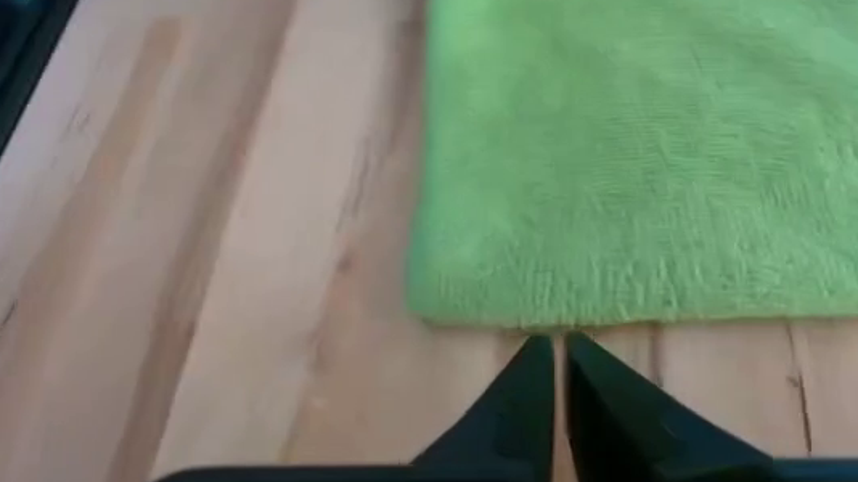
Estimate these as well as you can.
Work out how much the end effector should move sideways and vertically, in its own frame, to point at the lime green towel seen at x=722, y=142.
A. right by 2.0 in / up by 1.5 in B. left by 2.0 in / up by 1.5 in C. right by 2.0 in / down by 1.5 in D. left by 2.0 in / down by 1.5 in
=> A
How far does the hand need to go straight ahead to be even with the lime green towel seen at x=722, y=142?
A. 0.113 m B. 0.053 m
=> B
